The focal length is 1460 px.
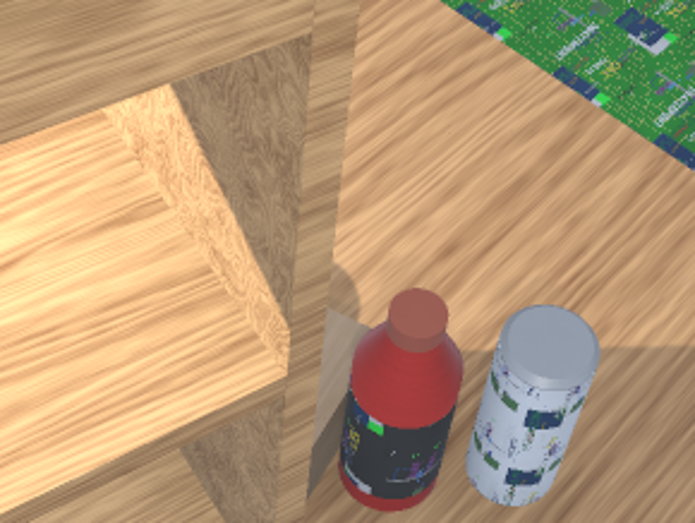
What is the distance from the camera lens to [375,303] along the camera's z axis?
91.4cm

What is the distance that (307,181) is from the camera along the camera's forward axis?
39.5cm

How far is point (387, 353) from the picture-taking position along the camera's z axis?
2.406 feet

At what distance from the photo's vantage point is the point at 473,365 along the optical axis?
2.923ft

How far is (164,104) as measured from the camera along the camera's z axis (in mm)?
469

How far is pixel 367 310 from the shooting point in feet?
2.986

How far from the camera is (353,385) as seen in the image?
760 millimetres

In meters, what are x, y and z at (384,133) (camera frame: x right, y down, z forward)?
(0.026, -0.088, 1.000)

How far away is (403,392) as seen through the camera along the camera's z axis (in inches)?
29.00

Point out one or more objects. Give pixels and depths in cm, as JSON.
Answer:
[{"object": "bottle", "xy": [401, 404], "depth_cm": 74.0}, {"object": "can", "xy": [530, 404], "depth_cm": 74.4}]

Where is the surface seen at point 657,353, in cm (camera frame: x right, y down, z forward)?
(19.5, 5.8, 90.6)

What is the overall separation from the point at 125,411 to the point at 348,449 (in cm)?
35.5
